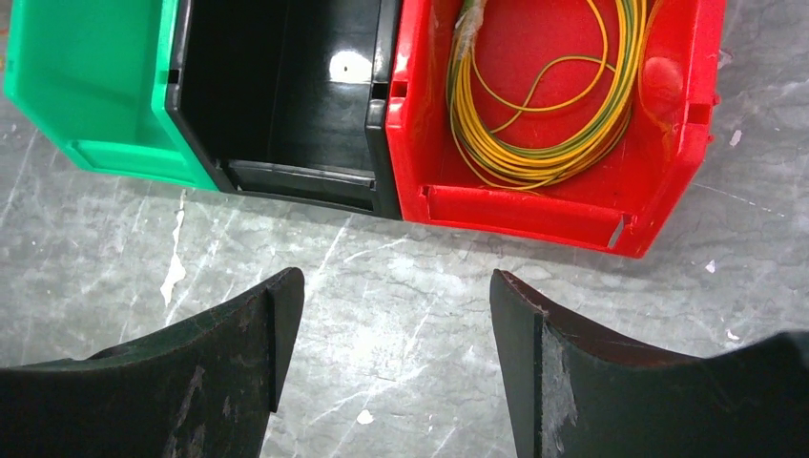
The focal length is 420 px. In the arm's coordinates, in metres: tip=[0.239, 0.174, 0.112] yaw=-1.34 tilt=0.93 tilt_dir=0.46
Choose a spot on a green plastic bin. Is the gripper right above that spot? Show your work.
Green plastic bin: pixel (88, 45)
Where the gripper would land: (452, 262)
Gap right in the image ≈ -0.235 m
Gap up in the image ≈ 0.141 m
Image right, in the arm's axes = (cos(yaw), sin(yaw)) = (cos(-1.34), sin(-1.34)) = (0.229, -0.973)
Image up, in the arm's axes = (-sin(yaw), cos(yaw)) = (0.973, 0.229)
Move = gap right × image right + gap up × image up = -0.235 × (0.229, -0.973) + 0.141 × (0.973, 0.229) = (0.083, 0.261) m
Target = tip + move = (0.239, 0.174) + (0.083, 0.261) = (0.322, 0.435) m
Length of the move = √(0.083² + 0.261²) = 0.274 m
Lined up (within 0.02 m)? 0.274 ≥ 0.02, so no
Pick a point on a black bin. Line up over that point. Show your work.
Black bin: pixel (281, 62)
Where the gripper would land: (452, 262)
Gap right in the image ≈ -0.116 m
Gap up in the image ≈ 0.132 m
Image right, in the arm's axes = (cos(yaw), sin(yaw)) = (cos(-1.34), sin(-1.34)) = (0.229, -0.973)
Image up, in the arm's axes = (-sin(yaw), cos(yaw)) = (0.973, 0.229)
Move = gap right × image right + gap up × image up = -0.116 × (0.229, -0.973) + 0.132 × (0.973, 0.229) = (0.102, 0.143) m
Target = tip + move = (0.239, 0.174) + (0.102, 0.143) = (0.341, 0.317) m
Length of the move = √(0.102² + 0.143²) = 0.176 m
Lined up to begin with (within 0.02 m)? 0.176 ≥ 0.02, so no
